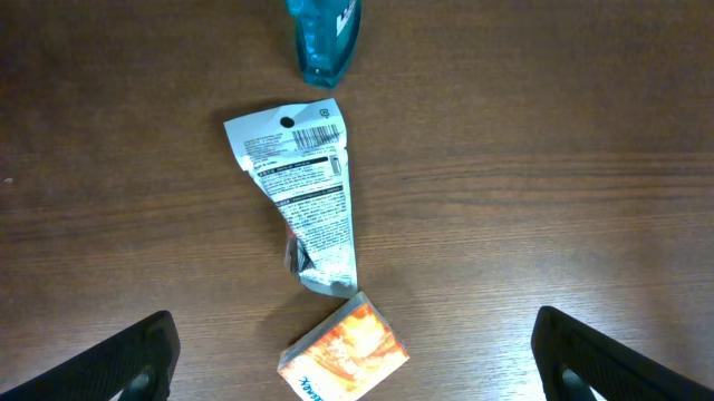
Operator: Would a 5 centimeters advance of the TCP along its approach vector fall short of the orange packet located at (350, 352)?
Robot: Yes.
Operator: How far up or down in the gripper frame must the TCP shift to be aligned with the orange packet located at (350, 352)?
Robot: 11.9 centimeters down.
